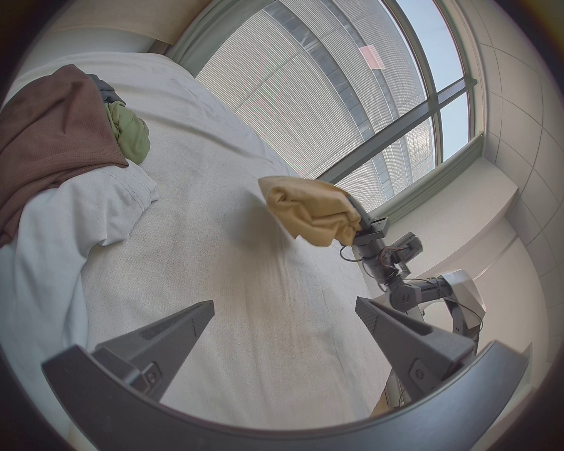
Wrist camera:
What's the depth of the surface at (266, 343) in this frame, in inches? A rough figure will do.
8 inches
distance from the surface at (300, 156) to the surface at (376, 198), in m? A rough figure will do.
1.07 metres
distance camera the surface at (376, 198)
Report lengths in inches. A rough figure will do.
63 inches
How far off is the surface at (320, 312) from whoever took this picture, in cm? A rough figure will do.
35 centimetres
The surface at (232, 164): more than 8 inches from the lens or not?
yep
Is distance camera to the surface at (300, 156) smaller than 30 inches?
nope
